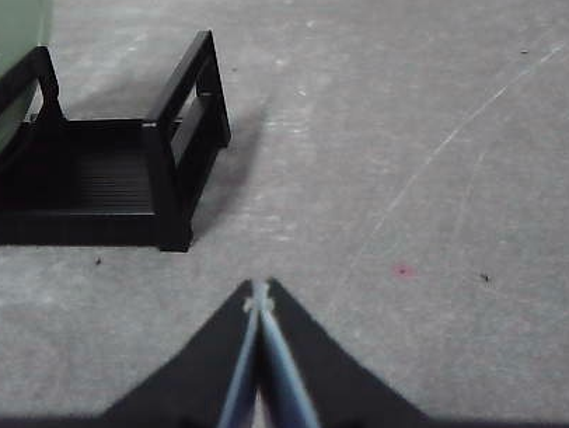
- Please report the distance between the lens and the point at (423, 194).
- Around 35.3 cm.
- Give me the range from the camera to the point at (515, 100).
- The point at (515, 100) sits about 42.1 cm away.
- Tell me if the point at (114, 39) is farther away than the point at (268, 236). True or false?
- true
